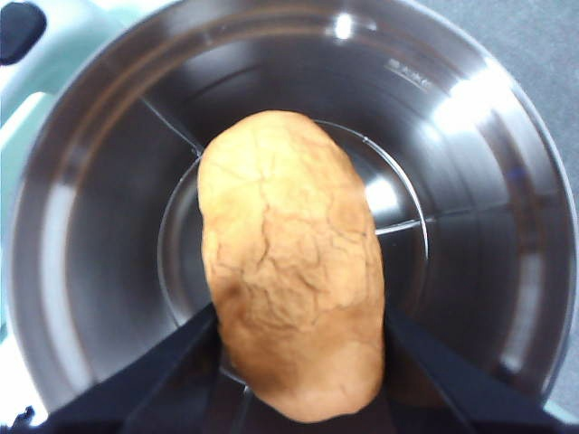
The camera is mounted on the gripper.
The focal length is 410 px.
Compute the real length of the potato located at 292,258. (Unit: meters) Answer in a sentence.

The estimated length of the potato located at 292,258 is 0.079 m.

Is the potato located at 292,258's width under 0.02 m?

no

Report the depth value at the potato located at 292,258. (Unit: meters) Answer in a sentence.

The camera sees the potato located at 292,258 at a depth of 0.096 m.

